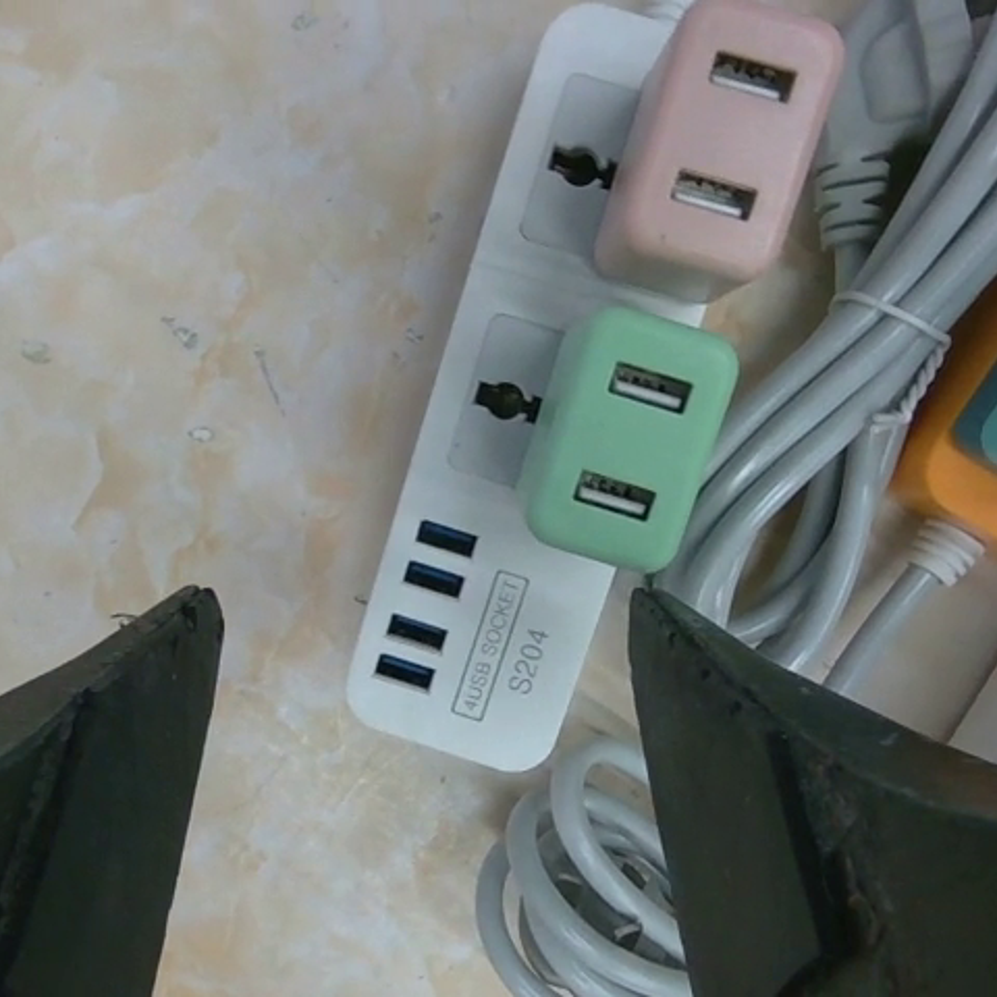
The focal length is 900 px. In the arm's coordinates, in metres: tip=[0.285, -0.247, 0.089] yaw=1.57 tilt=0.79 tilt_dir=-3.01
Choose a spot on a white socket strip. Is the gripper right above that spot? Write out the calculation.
White socket strip: pixel (482, 613)
Where the gripper would land: (448, 571)
Offset right in the image ≈ 0.007 m
Offset up in the image ≈ -0.009 m
Image right, in the arm's axes = (cos(yaw), sin(yaw)) = (cos(1.57), sin(1.57)) = (0.001, 1.000)
Image up, in the arm's axes = (-sin(yaw), cos(yaw)) = (-1.000, 0.001)
Move = offset right × image right + offset up × image up = 0.007 × (0.001, 1.000) + (-0.009) × (-1.000, 0.001) = (0.009, 0.007) m
Target = tip + move = (0.285, -0.247) + (0.009, 0.007) = (0.294, -0.240) m
Length of the move = √(0.009² + 0.007²) = 0.011 m
Lined up (within 0.02 m)? 0.011 < 0.02, so yes
